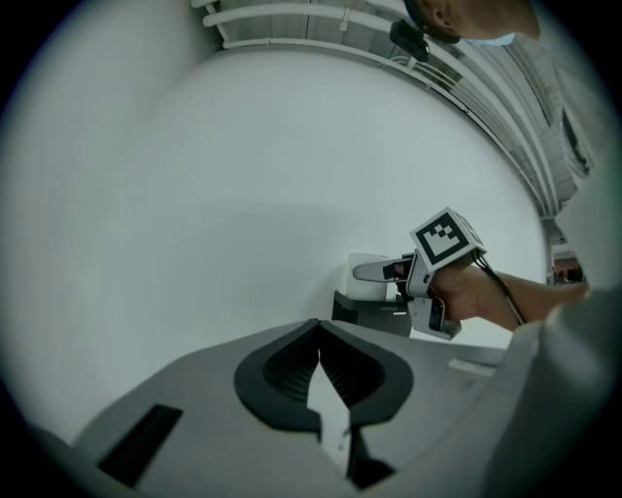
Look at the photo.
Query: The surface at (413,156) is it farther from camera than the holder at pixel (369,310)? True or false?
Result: True
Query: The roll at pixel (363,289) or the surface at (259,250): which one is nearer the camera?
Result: The roll at pixel (363,289)
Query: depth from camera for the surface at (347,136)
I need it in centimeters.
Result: ~40.8 centimetres
